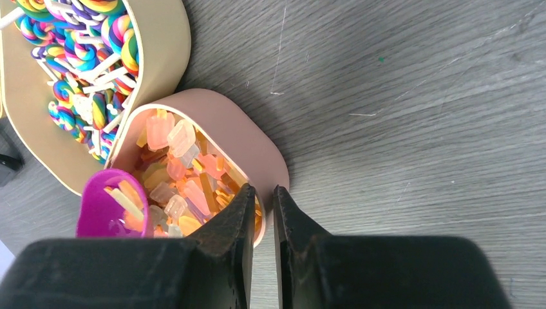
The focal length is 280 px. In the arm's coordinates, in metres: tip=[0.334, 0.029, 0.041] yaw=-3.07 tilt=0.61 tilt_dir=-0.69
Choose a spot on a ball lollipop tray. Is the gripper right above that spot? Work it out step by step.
Ball lollipop tray: pixel (158, 16)
Where the gripper would land: (279, 174)
Offset right in the image ~ -0.056 m
Offset up in the image ~ 0.084 m
Image right, in the arm's axes = (cos(yaw), sin(yaw)) = (cos(-3.07), sin(-3.07)) = (-0.997, -0.072)
Image up, in the arm's axes = (-sin(yaw), cos(yaw)) = (0.072, -0.997)
Move = offset right * image right + offset up * image up = -0.056 * (-0.997, -0.072) + 0.084 * (0.072, -0.997) = (0.062, -0.080) m
Target = tip + move = (0.334, 0.029) + (0.062, -0.080) = (0.396, -0.051) m
Length of the move = sqrt(0.062**2 + (-0.080)**2) = 0.101 m
Lined up (within 0.02 m)? 0.101 >= 0.02, so no
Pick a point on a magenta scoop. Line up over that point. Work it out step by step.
Magenta scoop: pixel (101, 221)
Where the gripper would land: (279, 174)
Offset right in the image ~ -0.114 m
Offset up in the image ~ -0.043 m
Image right, in the arm's axes = (cos(yaw), sin(yaw)) = (cos(-3.07), sin(-3.07)) = (-0.997, -0.072)
Image up, in the arm's axes = (-sin(yaw), cos(yaw)) = (0.072, -0.997)
Move = offset right * image right + offset up * image up = -0.114 * (-0.997, -0.072) + (-0.043) * (0.072, -0.997) = (0.111, 0.051) m
Target = tip + move = (0.334, 0.029) + (0.111, 0.051) = (0.445, 0.080) m
Length of the move = sqrt(0.111**2 + 0.051**2) = 0.122 m
Lined up to begin with (within 0.02 m)? 0.122 >= 0.02, so no
